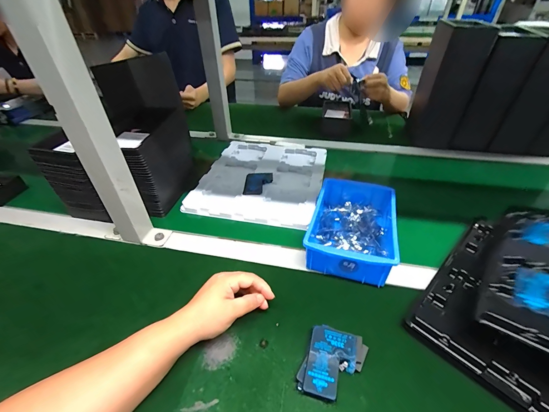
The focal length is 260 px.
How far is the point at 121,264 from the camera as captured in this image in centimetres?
44.4

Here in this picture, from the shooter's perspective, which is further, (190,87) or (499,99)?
(190,87)

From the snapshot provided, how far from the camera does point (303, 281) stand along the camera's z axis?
413mm

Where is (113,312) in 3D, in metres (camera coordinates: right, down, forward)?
(-0.230, 0.151, 0.378)

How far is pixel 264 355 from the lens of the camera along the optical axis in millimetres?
328

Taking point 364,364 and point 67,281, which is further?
point 67,281

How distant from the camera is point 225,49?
1128mm

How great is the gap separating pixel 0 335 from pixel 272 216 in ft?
1.410

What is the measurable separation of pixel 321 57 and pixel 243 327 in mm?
1034

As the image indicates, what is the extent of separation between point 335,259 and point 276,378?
0.170 metres

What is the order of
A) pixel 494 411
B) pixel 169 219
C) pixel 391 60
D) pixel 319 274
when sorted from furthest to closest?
pixel 391 60 → pixel 169 219 → pixel 319 274 → pixel 494 411

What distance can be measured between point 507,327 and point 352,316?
162 millimetres

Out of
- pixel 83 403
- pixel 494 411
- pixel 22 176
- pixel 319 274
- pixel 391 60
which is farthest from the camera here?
pixel 391 60

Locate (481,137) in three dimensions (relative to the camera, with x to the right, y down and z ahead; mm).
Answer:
(575, -190, 733)

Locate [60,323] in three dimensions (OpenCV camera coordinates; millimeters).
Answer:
(-295, 162, 365)

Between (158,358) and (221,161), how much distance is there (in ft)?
1.645

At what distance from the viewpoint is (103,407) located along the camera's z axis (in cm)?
24.5

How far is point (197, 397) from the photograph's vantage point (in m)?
0.293

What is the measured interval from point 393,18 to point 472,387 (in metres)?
1.204

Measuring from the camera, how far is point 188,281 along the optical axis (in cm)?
41.5

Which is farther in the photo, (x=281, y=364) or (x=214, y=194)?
(x=214, y=194)

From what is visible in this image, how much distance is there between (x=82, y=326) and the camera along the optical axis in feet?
1.188

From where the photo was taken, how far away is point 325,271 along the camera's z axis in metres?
0.416
